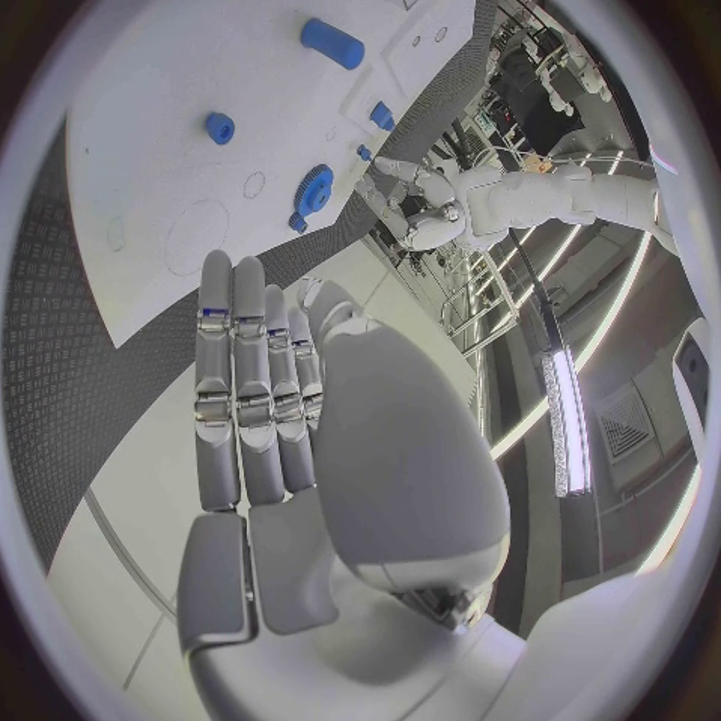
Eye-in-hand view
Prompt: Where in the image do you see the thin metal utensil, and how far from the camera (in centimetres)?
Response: No thin metal utensil in view.

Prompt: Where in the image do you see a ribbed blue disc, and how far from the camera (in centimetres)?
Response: (x=312, y=190), 20.5 cm

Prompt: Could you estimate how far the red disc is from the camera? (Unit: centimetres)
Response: Not in the image.

